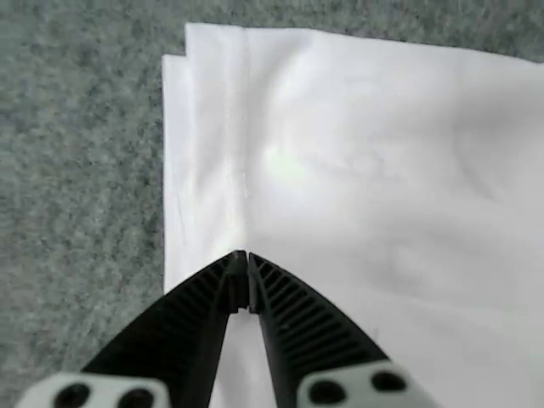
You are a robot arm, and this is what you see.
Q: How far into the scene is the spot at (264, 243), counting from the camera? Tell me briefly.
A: Approximately 13.7cm.
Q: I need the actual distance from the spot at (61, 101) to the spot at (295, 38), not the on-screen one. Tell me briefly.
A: About 8.4cm, straight-line.
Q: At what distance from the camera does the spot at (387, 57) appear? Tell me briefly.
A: Maybe 13.8cm.
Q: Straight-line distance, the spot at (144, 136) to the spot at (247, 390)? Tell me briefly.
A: About 9.6cm.
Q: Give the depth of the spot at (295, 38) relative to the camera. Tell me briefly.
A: 13.7cm from the camera.
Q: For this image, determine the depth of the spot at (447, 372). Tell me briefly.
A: Looks like 14.0cm.
